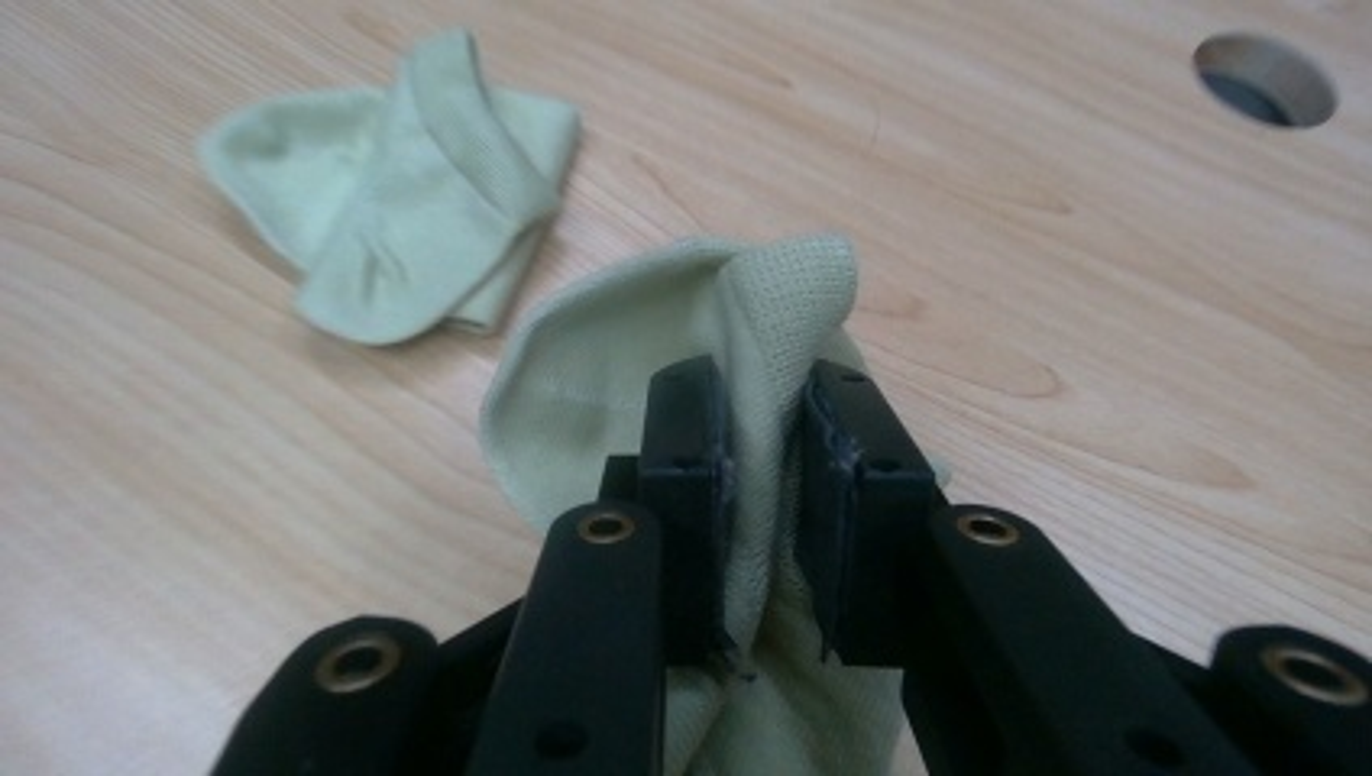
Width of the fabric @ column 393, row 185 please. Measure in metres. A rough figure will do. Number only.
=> 0.09
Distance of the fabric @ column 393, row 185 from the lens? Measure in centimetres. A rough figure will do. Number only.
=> 19
